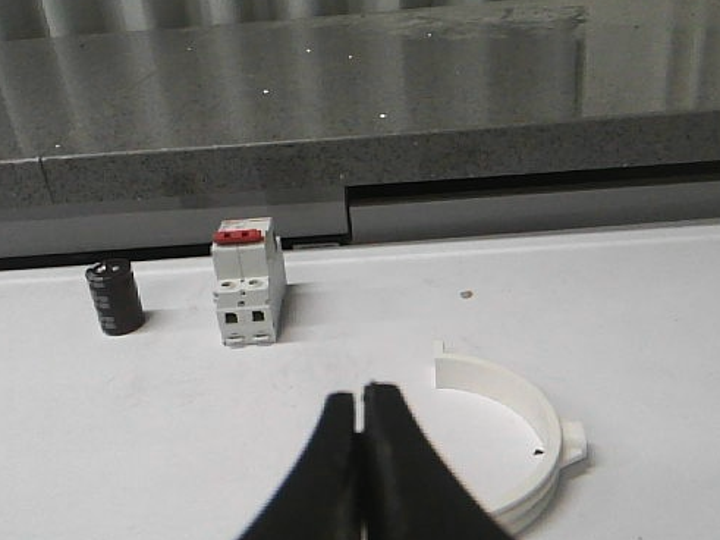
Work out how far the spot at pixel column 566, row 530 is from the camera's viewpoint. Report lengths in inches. 12.9in
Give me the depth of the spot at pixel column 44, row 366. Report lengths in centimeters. 47.8cm
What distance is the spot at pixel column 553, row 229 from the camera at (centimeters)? 59.3cm
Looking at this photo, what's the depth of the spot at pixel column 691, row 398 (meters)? 0.398m
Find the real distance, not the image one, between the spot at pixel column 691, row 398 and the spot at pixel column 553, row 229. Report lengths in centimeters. 22.1cm
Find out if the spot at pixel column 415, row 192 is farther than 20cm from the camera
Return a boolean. true
